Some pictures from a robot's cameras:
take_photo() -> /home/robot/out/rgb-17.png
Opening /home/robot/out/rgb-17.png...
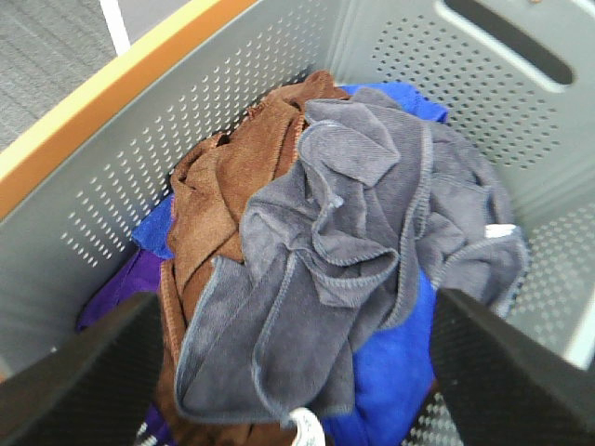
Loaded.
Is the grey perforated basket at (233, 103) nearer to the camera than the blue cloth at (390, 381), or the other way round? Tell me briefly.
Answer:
the blue cloth
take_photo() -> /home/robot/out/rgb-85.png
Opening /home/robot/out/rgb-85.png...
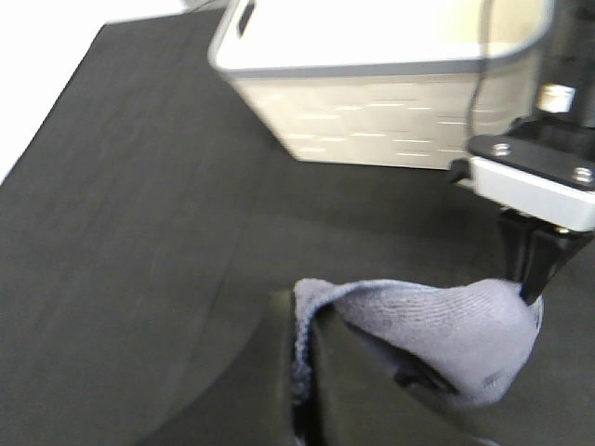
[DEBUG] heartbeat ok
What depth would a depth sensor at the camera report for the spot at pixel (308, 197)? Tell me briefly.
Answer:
Depth: 64.9 cm.
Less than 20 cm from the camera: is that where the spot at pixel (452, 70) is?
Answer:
nope
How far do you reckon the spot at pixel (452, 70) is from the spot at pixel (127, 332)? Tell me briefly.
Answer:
Just about 53.2 cm.
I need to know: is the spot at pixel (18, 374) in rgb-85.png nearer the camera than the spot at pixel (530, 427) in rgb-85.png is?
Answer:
nope
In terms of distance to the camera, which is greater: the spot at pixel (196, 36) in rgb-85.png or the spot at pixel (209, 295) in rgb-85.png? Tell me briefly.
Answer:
The spot at pixel (196, 36) in rgb-85.png.
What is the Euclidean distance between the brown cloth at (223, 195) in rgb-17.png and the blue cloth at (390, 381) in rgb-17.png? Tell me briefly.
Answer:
About 17.0 cm, straight-line.
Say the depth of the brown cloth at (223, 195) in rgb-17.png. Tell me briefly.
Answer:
Roughly 33.4 cm from the viewpoint.
